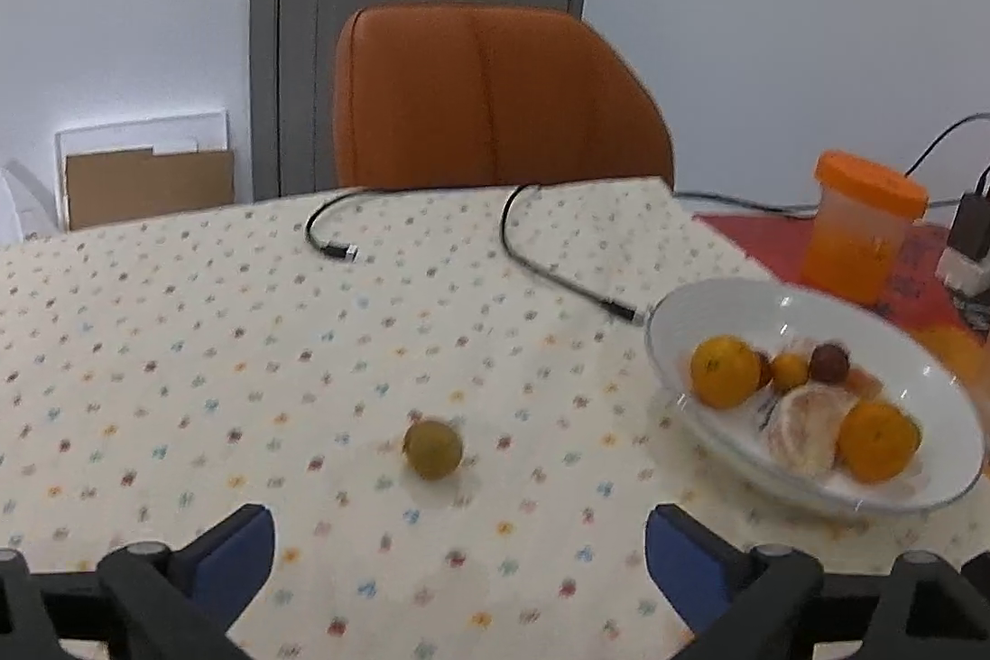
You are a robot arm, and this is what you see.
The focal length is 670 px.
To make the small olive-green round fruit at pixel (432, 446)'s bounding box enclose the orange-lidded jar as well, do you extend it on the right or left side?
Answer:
right
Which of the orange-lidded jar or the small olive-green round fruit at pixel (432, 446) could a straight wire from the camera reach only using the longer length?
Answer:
the orange-lidded jar
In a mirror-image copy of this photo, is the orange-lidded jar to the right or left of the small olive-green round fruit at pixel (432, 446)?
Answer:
left
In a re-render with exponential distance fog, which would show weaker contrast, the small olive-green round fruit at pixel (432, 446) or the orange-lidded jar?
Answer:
the orange-lidded jar
